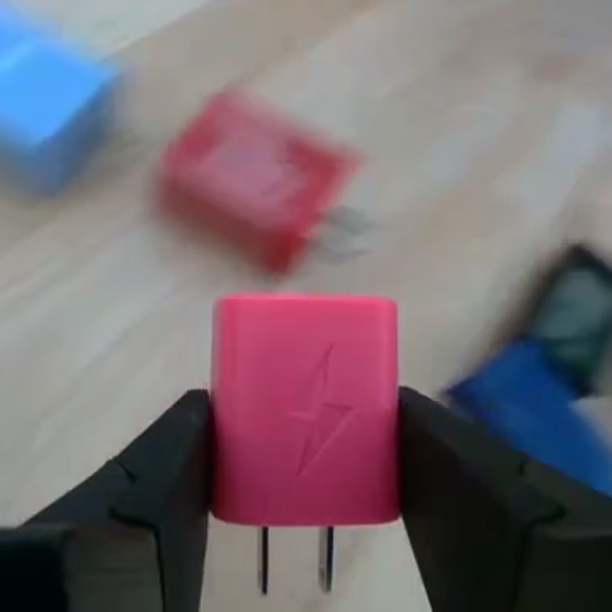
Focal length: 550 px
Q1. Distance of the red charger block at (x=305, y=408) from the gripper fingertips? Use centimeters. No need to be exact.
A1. 2 cm

